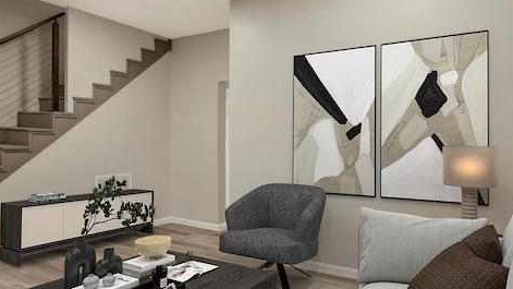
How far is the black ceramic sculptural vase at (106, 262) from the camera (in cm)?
214.8
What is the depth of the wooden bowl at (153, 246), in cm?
234.6
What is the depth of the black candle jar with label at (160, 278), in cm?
209.0
